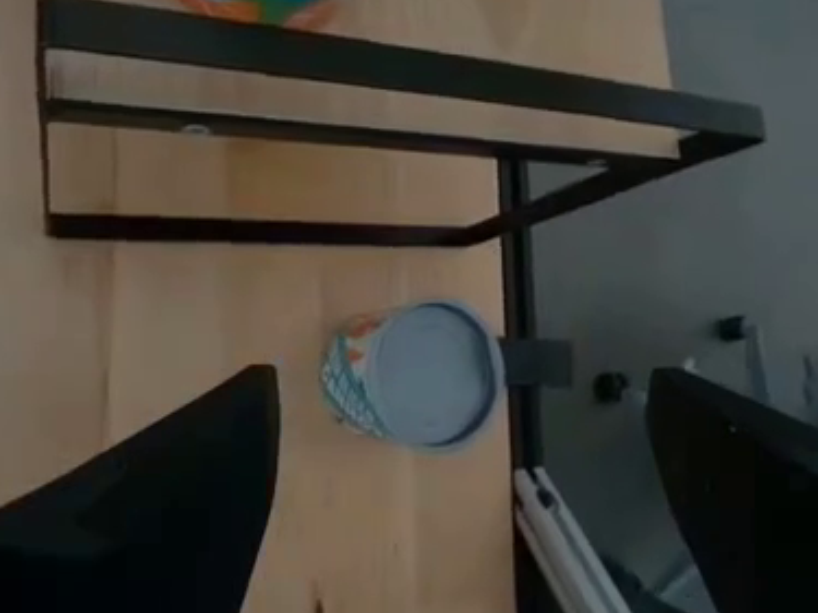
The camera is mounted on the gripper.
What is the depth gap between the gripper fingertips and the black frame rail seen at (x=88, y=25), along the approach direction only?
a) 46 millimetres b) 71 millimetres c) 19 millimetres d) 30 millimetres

a) 46 millimetres

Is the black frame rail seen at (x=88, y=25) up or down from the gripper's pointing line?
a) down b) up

b) up

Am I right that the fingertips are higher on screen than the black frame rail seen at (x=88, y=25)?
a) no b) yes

a) no

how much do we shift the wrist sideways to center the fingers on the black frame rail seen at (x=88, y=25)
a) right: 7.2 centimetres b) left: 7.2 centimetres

b) left: 7.2 centimetres

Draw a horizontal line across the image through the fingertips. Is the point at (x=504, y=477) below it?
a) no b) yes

b) yes

